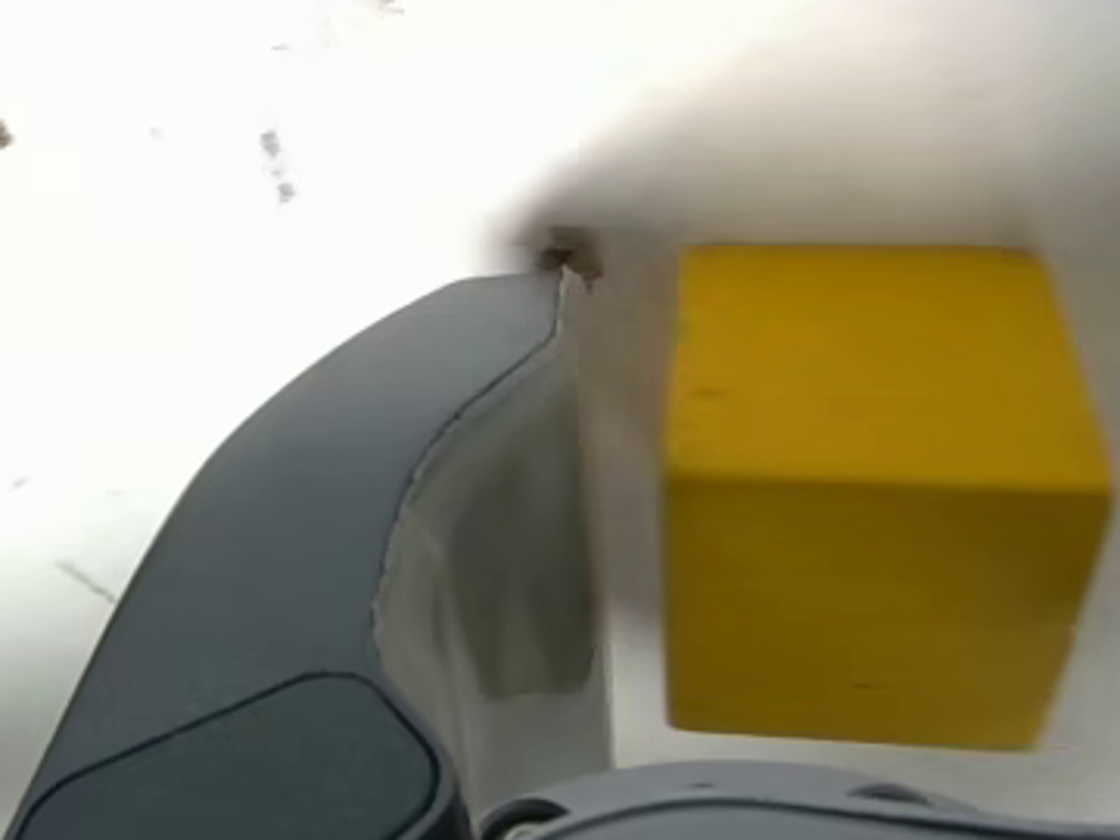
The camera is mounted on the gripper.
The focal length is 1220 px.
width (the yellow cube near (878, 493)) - 0.039 m
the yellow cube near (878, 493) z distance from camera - 0.108 m
